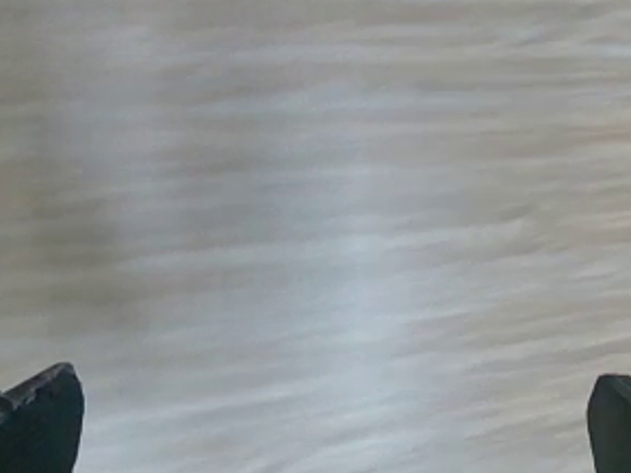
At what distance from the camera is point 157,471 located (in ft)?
0.773

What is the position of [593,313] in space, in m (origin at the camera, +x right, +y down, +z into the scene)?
(0.094, 0.026, 0.282)

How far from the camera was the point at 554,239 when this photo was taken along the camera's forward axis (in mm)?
273

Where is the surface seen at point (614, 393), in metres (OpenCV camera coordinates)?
(0.050, 0.026, 0.137)

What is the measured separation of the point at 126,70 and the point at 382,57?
72 millimetres

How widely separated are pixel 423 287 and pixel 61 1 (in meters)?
0.128

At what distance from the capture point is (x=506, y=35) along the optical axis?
0.852 feet

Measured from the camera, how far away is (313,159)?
242 millimetres

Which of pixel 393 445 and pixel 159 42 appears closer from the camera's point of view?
pixel 159 42

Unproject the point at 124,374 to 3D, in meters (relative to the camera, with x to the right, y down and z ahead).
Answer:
(-0.051, 0.037, 0.230)

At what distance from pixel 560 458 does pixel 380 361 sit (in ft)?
0.262

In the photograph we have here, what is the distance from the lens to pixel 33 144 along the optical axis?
217 millimetres

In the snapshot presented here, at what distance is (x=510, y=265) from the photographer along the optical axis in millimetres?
269

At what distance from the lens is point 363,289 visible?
252mm

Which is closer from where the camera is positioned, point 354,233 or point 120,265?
point 120,265

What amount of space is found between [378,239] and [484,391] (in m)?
0.063

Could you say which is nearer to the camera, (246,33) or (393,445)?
(246,33)

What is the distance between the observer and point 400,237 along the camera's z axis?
254mm

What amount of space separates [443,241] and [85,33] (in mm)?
117

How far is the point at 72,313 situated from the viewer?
22.4 centimetres

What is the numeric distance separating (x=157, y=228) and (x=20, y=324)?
0.042m
